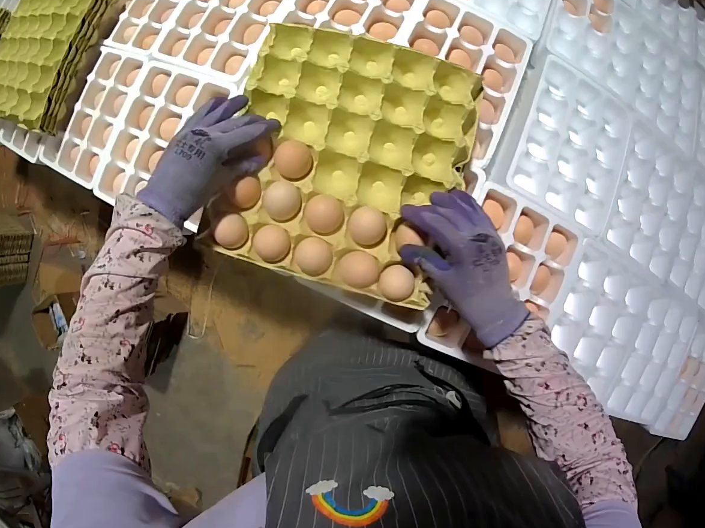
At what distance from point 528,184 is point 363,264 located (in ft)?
1.04

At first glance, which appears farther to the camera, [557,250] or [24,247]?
[24,247]

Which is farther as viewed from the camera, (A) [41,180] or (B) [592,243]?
(A) [41,180]

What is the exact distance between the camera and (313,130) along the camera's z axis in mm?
430

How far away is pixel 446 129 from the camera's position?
1.383ft

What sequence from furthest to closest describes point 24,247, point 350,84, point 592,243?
point 24,247
point 592,243
point 350,84

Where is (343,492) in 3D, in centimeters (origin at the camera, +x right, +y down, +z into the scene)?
(-0.5, 15.9, 22.0)

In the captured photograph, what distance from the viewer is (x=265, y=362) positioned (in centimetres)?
137.6

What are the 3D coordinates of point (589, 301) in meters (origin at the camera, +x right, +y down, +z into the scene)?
(0.372, 0.062, 0.489)

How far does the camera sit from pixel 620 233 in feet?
1.57

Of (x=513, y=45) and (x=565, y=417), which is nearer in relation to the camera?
(x=565, y=417)

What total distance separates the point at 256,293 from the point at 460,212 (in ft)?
3.63

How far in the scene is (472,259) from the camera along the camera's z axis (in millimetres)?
320

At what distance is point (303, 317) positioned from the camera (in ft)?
4.32

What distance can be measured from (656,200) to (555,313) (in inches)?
11.33

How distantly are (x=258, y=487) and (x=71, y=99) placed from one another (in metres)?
0.67

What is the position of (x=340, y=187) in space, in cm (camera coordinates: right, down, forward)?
(-1.3, -8.7, 41.2)

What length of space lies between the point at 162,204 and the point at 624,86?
71.1 centimetres

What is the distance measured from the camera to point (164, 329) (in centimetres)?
125.8

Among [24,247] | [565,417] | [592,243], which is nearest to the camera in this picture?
[565,417]

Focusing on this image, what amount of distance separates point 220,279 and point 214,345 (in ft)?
0.92

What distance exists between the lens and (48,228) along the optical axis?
55.68 inches

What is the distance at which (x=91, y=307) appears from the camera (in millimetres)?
268
